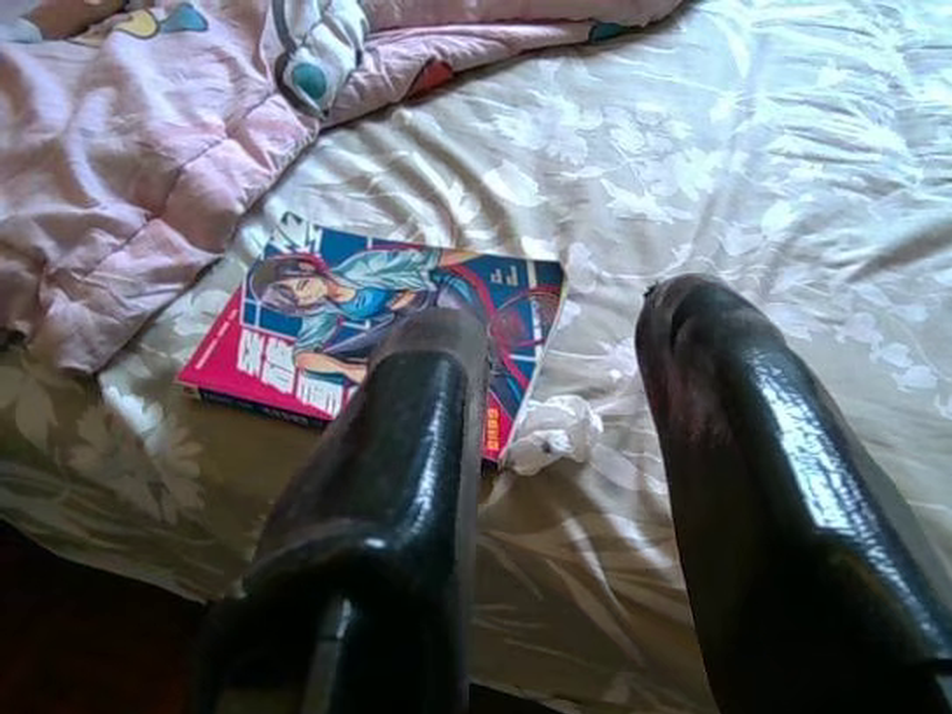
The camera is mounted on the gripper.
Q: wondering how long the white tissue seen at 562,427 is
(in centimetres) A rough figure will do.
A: 5 centimetres
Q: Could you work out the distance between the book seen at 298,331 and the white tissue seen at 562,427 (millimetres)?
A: 192 millimetres
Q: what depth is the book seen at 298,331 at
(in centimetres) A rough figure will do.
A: 46 centimetres
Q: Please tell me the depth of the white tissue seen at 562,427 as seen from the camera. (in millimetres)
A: 412 millimetres
